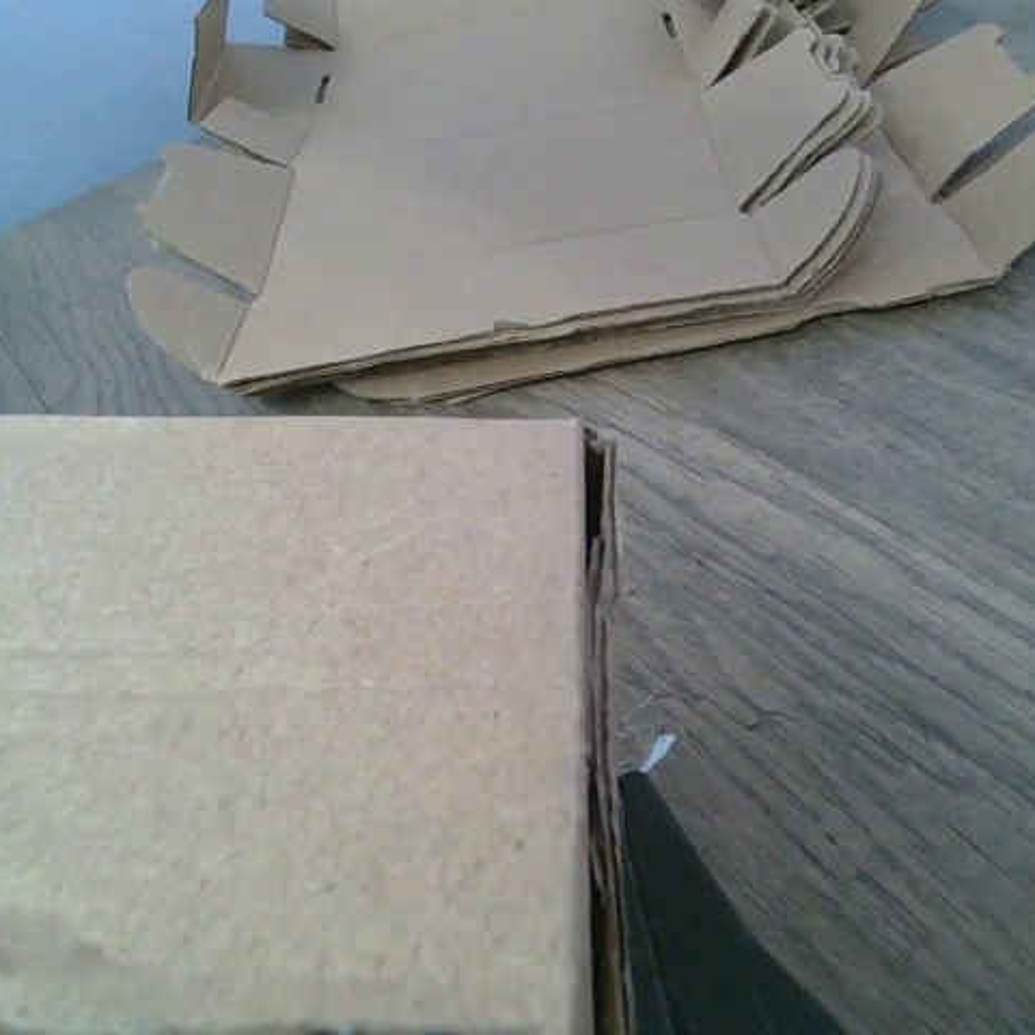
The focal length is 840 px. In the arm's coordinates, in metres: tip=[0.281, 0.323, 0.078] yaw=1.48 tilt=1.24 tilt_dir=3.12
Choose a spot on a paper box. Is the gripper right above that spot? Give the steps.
Paper box: pixel (244, 755)
Where the gripper would land: (572, 821)
Gap right in the picture ≈ -0.017 m
Gap up in the picture ≈ -0.013 m, after correcting for the viewing angle (in raw pixels, the point is above the landing spot)
Picture right, in the arm's axes = (cos(yaw), sin(yaw)) = (cos(1.48), sin(1.48)) = (0.091, 0.996)
Picture up, in the arm's axes = (-sin(yaw), cos(yaw)) = (-0.996, 0.091)
Move = gap right × picture right + gap up × picture up = -0.017 × (0.091, 0.996) + (-0.013) × (-0.996, 0.091) = (0.011, -0.018) m
Target = tip + move = (0.281, 0.323) + (0.011, -0.018) = (0.292, 0.305) m
Distance to move = √(0.011² + (-0.018)²) = 0.021 m
Lined up (within 0.02 m)? 0.021 ≥ 0.02, so no
